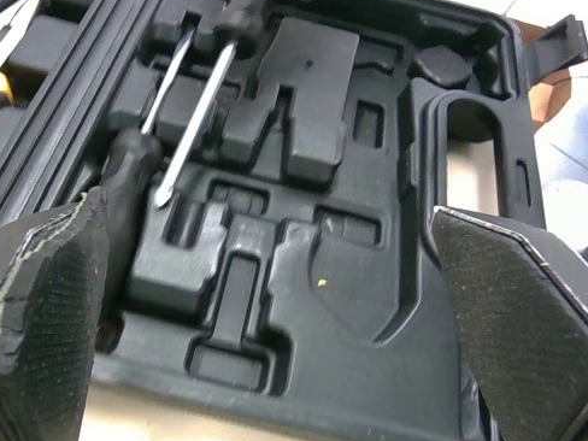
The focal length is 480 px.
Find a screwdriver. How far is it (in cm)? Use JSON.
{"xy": [135, 158], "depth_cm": 18.8}
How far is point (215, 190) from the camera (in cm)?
19.8
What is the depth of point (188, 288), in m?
0.162
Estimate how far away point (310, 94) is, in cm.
22.3
